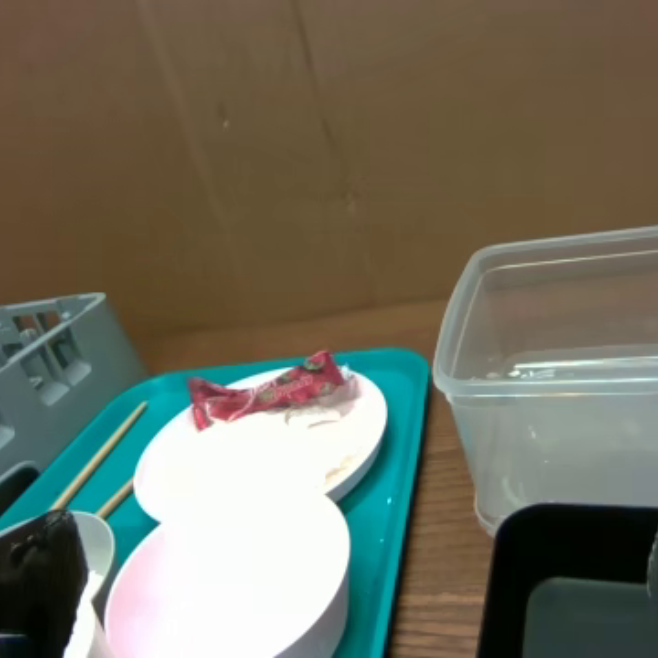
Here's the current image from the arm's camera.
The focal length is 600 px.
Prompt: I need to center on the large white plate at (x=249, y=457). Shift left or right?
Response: Left.

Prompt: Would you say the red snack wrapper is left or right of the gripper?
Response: Left.

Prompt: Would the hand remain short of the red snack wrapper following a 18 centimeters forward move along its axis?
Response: Yes.

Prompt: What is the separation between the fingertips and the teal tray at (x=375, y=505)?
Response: 28.3 centimeters.

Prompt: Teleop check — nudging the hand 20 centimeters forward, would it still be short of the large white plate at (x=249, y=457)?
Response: Yes.

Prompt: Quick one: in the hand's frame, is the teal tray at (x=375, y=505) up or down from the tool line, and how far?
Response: 18.2 centimeters down.

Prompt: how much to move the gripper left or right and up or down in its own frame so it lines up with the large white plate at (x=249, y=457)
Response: 8.7 centimeters left, then 19.9 centimeters down.

